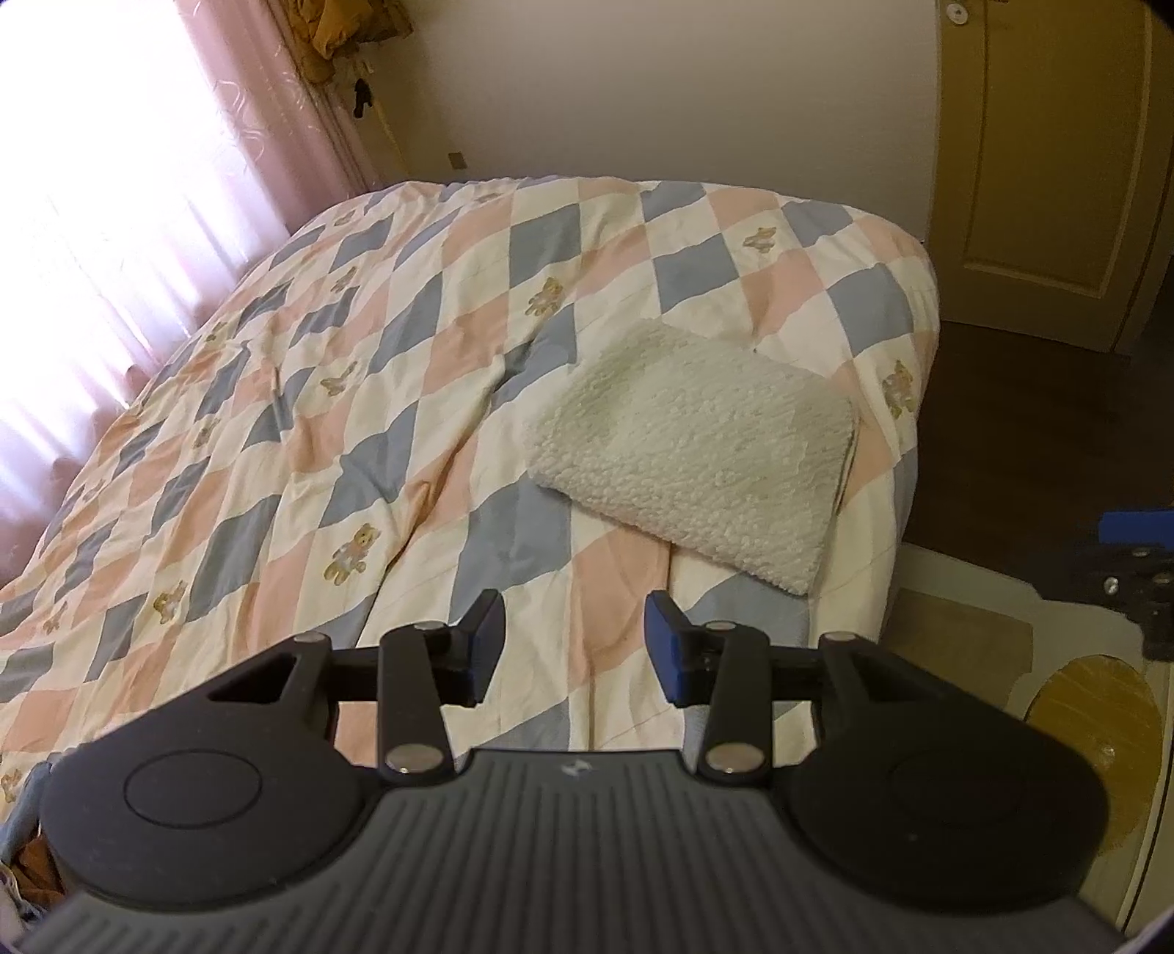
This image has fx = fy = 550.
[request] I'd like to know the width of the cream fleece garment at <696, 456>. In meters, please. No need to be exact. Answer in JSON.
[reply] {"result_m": 0.29}
